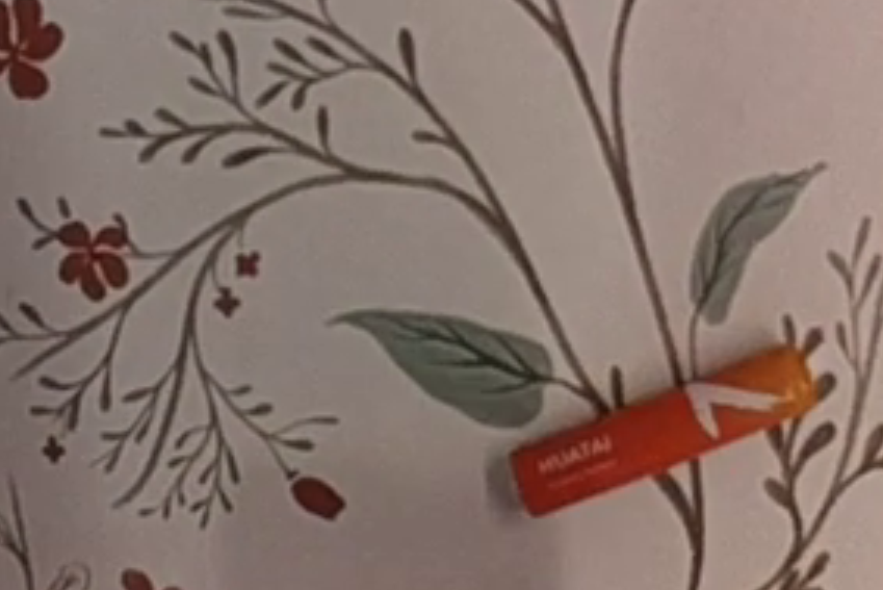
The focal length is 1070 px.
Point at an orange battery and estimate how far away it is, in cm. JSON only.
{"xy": [759, 391], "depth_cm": 13.6}
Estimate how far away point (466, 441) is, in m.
0.151
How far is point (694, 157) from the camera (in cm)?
14.4
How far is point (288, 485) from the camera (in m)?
0.156
